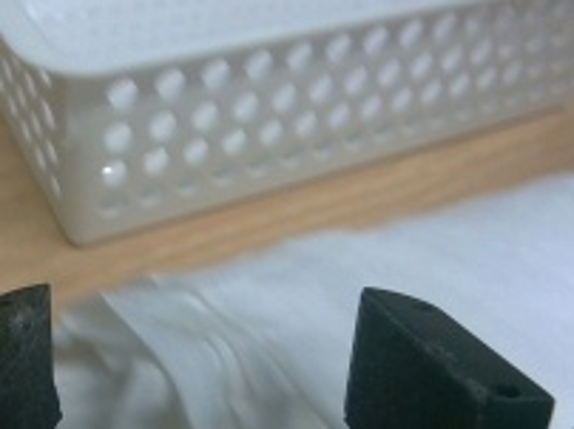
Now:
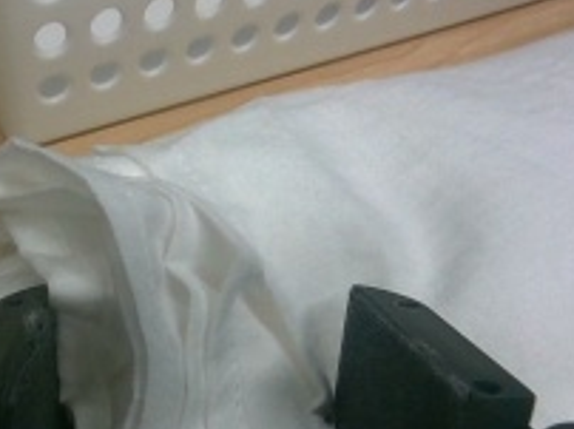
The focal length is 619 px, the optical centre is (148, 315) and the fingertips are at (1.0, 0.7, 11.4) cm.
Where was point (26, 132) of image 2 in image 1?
[86, 236]
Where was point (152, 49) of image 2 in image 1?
[188, 176]
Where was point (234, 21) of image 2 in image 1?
[252, 154]
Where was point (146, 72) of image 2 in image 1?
[182, 192]
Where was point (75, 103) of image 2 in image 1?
[127, 216]
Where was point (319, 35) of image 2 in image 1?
[317, 160]
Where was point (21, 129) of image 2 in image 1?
[82, 233]
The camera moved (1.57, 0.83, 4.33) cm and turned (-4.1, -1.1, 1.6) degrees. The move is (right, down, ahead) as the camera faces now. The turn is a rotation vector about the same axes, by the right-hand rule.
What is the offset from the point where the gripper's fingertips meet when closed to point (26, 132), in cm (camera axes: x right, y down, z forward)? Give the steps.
Same point in image 1: (86, 236)
Lens distortion: small
With the camera's turn undone = (86, 236) rotated by (4.1, 1.1, -1.6) degrees = (95, 192)
Shift in x = 95 - 26 = 69 px
Pixels from centre = 95 - 148 = -53 px
Depth = (focal length · move right - pixels from centre · move ahead) / shift = (619 · 1.57 - (-53) · 4.33) / 69 = (971.83 - (-229.49)) / 69 = 1201.32 / 69 = 17.4 cm
Right of the camera = (x - centre x) · depth / focal length = (26 - 148) · 17.4 / 619 = -3.4 cm
Down from the camera = (y - centre y) · depth / focal length = (132 - 315) · 17.4 / 619 = -5.1 cm
Offset = (right, down, depth) - fingertips = (-3.4, -5.1, 17.4) - (1.0, 0.7, 11.4) = (-4.4, -5.8, 6.0) cm
Would closing now pinch that exact spot? no
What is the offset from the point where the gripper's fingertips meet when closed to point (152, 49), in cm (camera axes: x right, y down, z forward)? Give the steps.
Same point in image 1: (188, 176)
Lens distortion: small
With the camera's turn undone = (188, 176) rotated by (4.1, 1.1, -1.6) degrees = (196, 127)
Shift in y = 127 - 49 = 78 px
Pixels from centre = 127 - 315 = -188 px
Depth = (focal length · move down - pixels from centre · move ahead) / shift = (619 · 0.83 - (-188) · 4.33) / 78 = (513.77 - (-814.04)) / 78 = 1327.81 / 78 = 17.0 cm
Right of the camera = (x - centre x) · depth / focal length = (152 - 148) · 17.0 / 619 = 0.1 cm
Down from the camera = (y - centre y) · depth / focal length = (49 - 315) · 17.0 / 619 = -7.3 cm
Offset = (right, down, depth) - fingertips = (0.1, -7.3, 17.0) - (1.0, 0.7, 11.4) = (-0.9, -8.0, 5.6) cm
Would closing now pinch that exact spot? no
